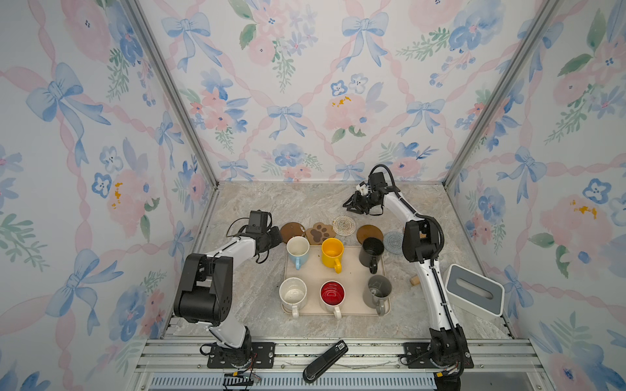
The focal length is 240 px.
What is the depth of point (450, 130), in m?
1.043
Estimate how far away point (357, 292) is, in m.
0.884
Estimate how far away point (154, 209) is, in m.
0.806
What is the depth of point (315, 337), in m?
0.799
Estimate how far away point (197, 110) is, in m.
0.965
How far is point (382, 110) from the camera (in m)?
0.983
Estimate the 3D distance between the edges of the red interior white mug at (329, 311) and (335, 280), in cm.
9.7
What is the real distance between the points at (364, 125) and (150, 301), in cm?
101.8
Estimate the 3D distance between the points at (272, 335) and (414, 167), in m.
0.971
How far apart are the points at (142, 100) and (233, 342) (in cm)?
77.0
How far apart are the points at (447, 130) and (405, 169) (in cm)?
25.1
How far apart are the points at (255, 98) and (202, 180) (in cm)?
48.6
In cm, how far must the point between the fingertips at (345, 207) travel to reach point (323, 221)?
12.3
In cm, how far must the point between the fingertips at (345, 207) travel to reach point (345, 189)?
12.9
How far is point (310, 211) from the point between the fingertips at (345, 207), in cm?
16.1
